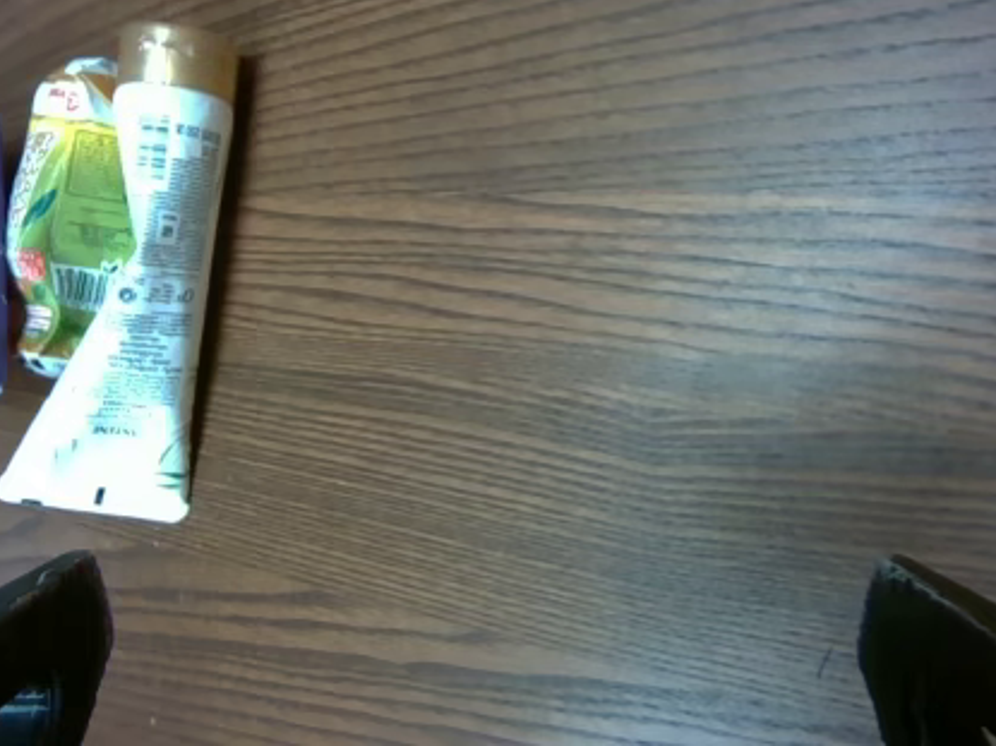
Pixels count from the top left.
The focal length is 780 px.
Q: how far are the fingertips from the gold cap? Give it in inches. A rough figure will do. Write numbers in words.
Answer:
Eleven inches.
